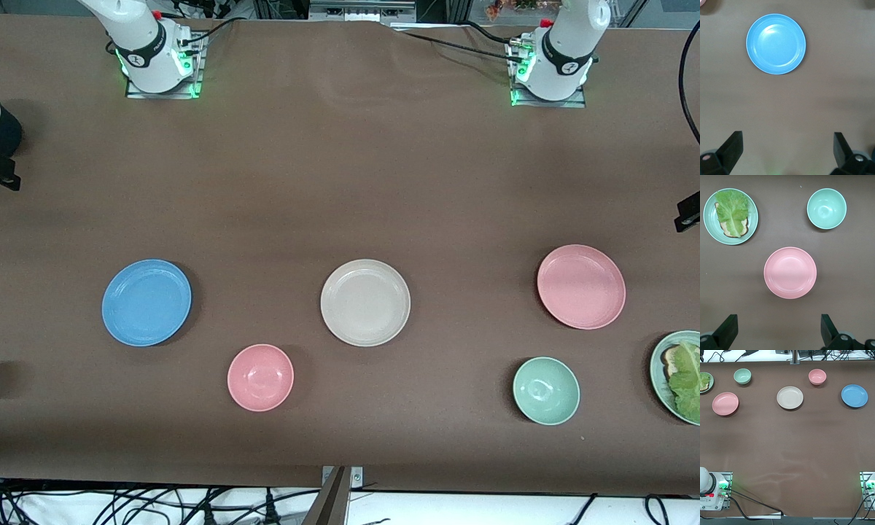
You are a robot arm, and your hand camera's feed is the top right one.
the blue plate near (775,43) left/right from fingers: left by 0.068 m
end effector advance needed to reach the blue plate near (775,43): 0.386 m
in-hand camera vertical offset from the tool axis to the blue plate near (775,43): up by 0.138 m
